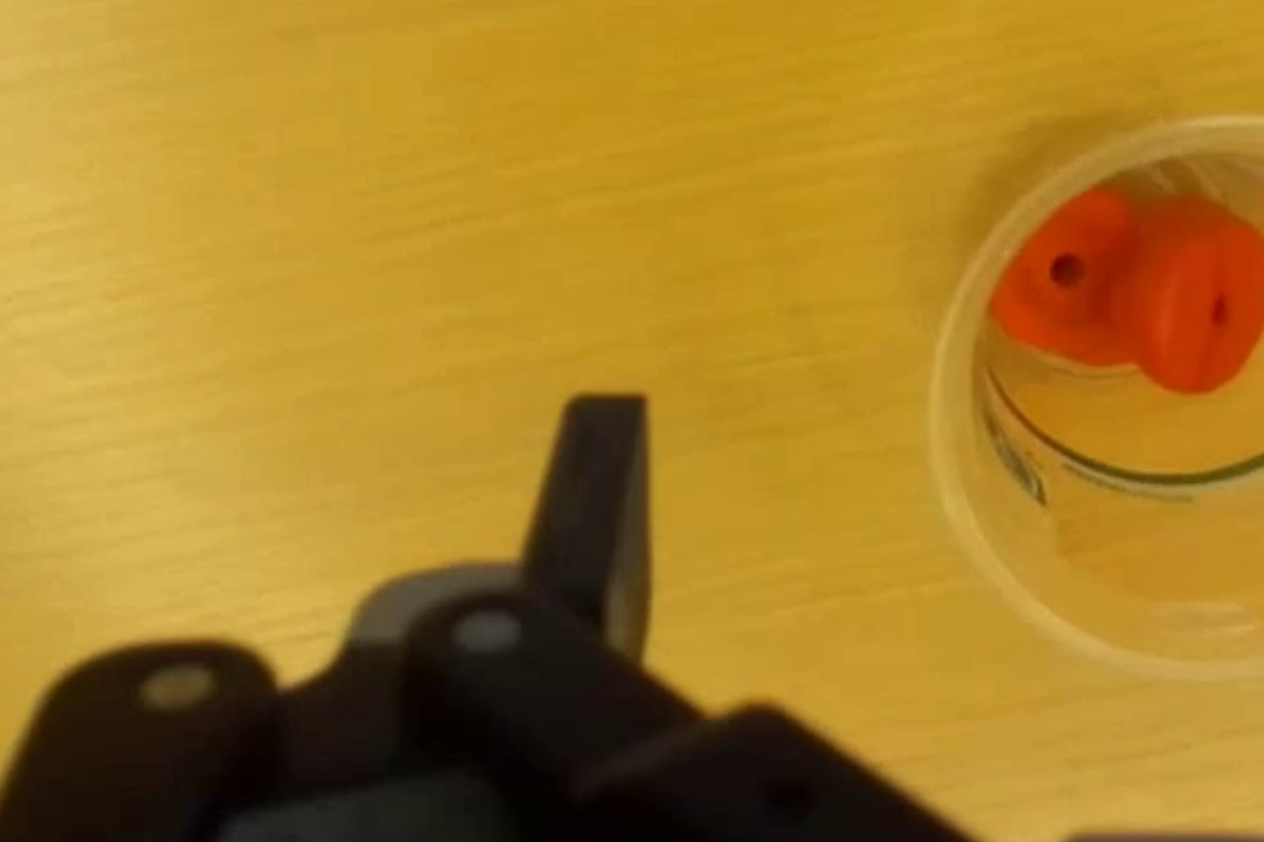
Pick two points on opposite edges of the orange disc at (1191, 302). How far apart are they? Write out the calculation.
Physical size ~ 3.8 cm
Endpoints: (1162, 385), (1225, 210)
Size in pixels = sqrt((1225 - 1162)**2 + (385 - 210)**2) = 186 px
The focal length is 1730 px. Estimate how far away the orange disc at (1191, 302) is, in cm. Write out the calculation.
Depth = focal length * physical size / size in pixels = 1730 * 3.8 / 186 = 35.3 cm
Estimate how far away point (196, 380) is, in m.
0.388
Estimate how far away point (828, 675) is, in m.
0.407
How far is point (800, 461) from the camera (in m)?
0.394
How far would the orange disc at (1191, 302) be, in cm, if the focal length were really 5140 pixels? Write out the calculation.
Depth = focal length * physical size / size in pixels = 5140 * 3.8 / 186 = 105.0 cm
